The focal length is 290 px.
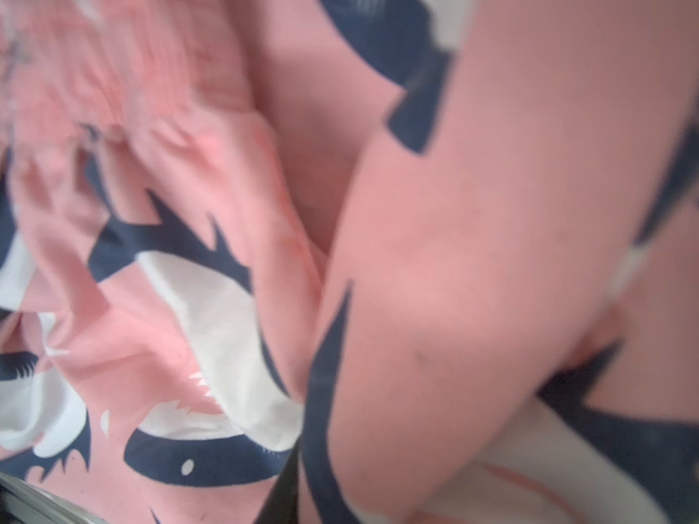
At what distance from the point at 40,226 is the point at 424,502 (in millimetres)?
127

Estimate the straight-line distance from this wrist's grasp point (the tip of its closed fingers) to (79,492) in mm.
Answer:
174

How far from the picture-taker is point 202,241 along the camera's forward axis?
0.243 ft

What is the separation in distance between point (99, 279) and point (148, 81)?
0.06m

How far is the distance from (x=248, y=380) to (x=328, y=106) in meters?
0.07

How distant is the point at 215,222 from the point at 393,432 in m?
0.06

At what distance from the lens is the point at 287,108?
7.4 cm

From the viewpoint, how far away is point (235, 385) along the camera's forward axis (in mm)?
81

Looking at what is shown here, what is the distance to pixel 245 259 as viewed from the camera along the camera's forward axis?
7.3 centimetres

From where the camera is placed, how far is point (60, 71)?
0.230 feet

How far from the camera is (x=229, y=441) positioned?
0.10 meters

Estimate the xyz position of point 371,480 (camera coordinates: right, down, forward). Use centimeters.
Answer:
(0.5, 4.5, 6.2)

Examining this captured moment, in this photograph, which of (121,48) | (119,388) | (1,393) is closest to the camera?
(121,48)

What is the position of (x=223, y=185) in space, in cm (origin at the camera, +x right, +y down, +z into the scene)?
(-2.9, -1.6, 6.8)

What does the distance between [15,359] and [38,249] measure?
10.6 centimetres

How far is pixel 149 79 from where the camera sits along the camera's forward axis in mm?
64

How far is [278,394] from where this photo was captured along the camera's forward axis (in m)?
0.08

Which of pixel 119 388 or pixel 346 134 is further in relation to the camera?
pixel 119 388

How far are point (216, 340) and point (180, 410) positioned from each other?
5.5 cm

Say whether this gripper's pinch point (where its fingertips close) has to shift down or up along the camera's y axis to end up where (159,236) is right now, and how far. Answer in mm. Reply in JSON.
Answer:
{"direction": "up", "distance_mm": 63}

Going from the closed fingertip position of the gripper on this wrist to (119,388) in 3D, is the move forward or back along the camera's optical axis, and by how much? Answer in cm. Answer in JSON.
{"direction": "forward", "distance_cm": 1.9}

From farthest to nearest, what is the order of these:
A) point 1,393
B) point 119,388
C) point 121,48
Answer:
1. point 1,393
2. point 119,388
3. point 121,48

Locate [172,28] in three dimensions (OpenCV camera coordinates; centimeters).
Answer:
(-3.6, -4.4, 6.2)

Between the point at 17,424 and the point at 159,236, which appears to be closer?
the point at 159,236

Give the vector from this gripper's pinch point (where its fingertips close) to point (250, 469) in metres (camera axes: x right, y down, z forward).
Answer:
(-0.031, 0.016, 0.013)

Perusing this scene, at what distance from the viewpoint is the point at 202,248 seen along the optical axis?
75mm

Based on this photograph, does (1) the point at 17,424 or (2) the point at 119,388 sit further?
(1) the point at 17,424
